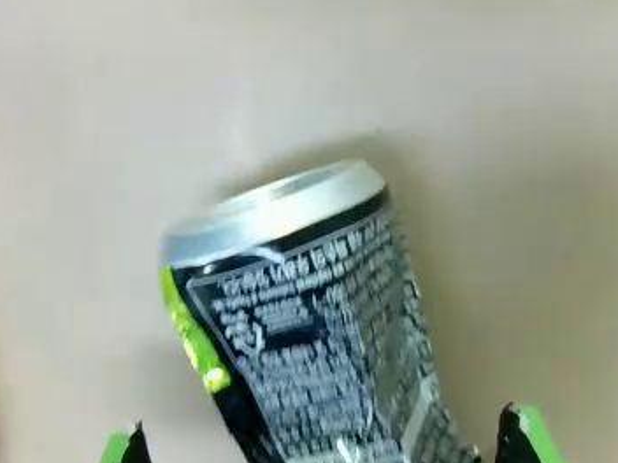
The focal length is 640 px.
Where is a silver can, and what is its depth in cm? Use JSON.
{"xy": [316, 397], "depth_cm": 12.5}
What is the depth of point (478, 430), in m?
0.170
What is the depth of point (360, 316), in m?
0.121
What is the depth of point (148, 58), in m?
0.153
